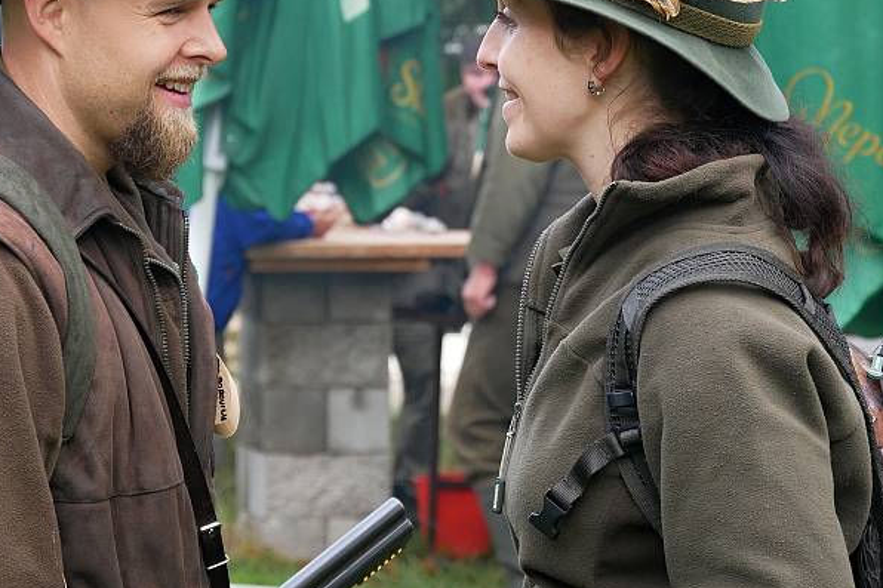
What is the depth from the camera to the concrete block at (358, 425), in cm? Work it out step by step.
Edge pixels: (358, 388), (358, 454)
True size parallel to the image plane: about 25.4 cm
Apparent size = 454 - 388 = 66 px
Focal length: about 1600 px
Depth = focal length * true size / apparent size = 1600 * 25.4 / 66 = 615.8 cm
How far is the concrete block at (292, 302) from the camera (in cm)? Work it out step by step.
Edge pixels: (246, 301), (327, 301)
True size parallel to the image plane: about 31.1 cm
Apparent size = 327 - 246 = 81 px
Depth = focal length * true size / apparent size = 1600 * 31.1 / 81 = 614.3 cm
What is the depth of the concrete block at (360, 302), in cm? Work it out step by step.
Edge pixels: (328, 299), (392, 299)
True size parallel to the image plane: about 24.4 cm
Apparent size = 392 - 328 = 64 px
Depth = focal length * true size / apparent size = 1600 * 24.4 / 64 = 610.0 cm
